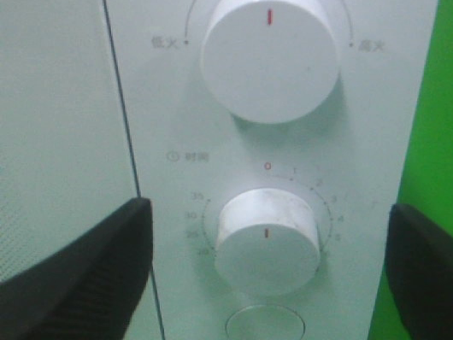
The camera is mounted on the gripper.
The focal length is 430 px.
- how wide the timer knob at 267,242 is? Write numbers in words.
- thirty-five millimetres
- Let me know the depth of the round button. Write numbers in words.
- one hundred ninety millimetres
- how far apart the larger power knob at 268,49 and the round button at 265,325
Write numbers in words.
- one hundred thirty-seven millimetres
